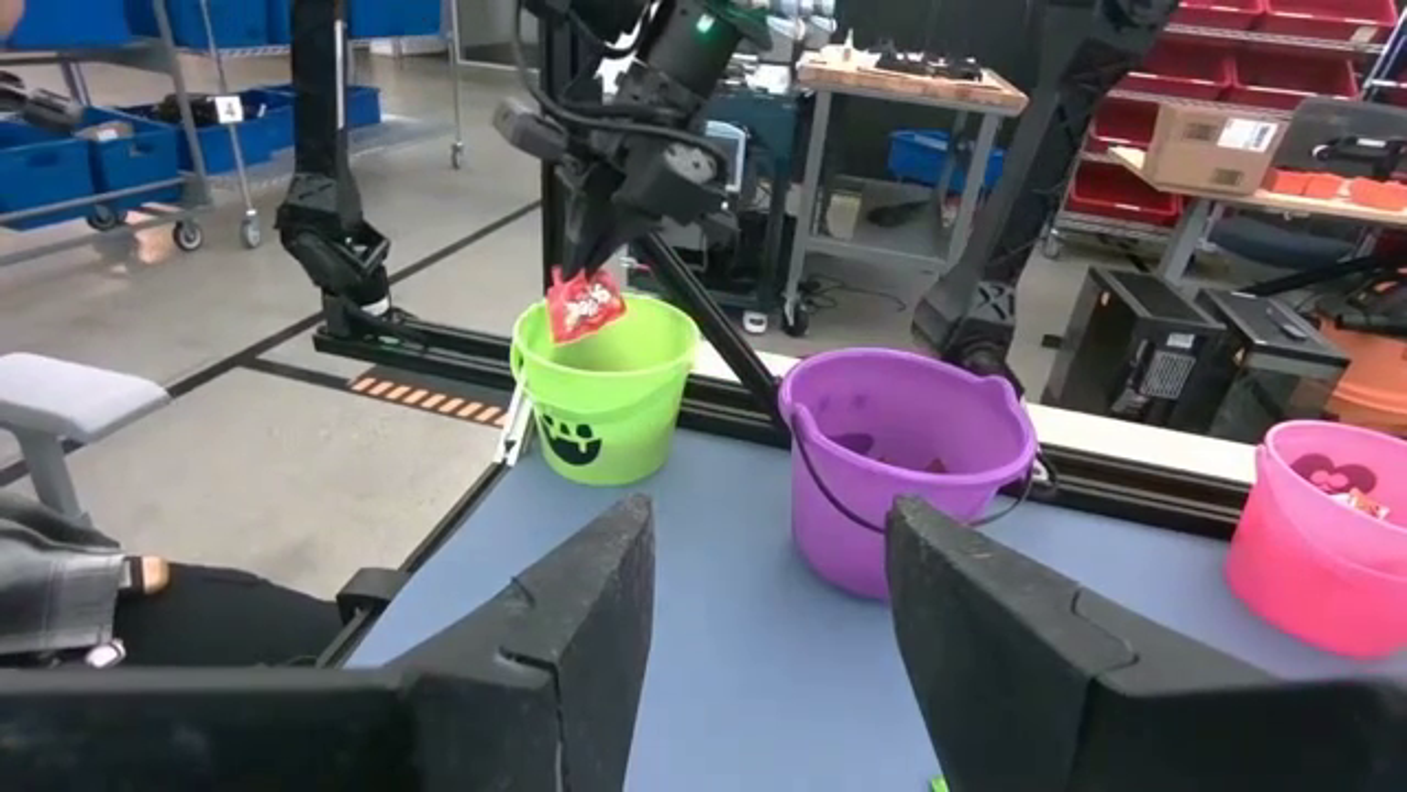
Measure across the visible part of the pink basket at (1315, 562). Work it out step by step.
True span ≈ 16.8 cm
Opposite edges: (1316, 423), (1316, 645)
Span in pixels = 645 - 423 = 222 px
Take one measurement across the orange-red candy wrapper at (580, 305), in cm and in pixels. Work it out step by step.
True span ≈ 5.9 cm
Opposite edges: (548, 305), (625, 305)
Span in pixels = 625 - 548 = 77 px
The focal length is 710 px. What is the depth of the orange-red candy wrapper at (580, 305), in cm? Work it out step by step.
Depth = focal length × true span / span in pixels = 710 × 5.9 / 77 = 54.4 cm
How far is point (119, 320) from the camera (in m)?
2.48
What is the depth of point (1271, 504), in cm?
49.5
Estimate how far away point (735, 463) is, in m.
0.63
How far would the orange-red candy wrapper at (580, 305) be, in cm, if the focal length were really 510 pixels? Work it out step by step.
Depth = focal length × true span / span in pixels = 510 × 5.9 / 77 = 39.1 cm
